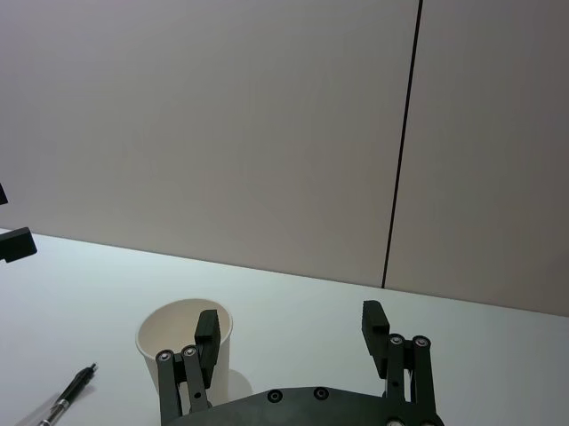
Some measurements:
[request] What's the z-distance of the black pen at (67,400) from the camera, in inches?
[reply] 15.0 inches
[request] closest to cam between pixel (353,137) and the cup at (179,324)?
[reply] the cup at (179,324)
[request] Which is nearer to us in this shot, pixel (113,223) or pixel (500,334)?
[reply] pixel (500,334)
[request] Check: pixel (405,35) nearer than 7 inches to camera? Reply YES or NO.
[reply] NO
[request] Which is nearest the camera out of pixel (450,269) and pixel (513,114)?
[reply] pixel (513,114)
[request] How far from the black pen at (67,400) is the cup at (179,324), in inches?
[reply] 6.2 inches
